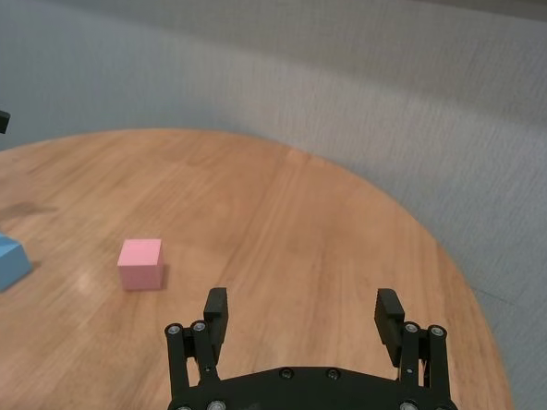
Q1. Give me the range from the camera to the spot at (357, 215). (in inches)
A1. 16 inches.

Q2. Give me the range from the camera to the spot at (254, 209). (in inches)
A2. 16 inches.

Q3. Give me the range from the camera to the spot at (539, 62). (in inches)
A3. 13 inches.

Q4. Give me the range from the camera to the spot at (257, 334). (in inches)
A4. 11 inches.

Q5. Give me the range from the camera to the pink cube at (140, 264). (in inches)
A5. 11 inches.

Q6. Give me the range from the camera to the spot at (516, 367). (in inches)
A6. 20 inches.

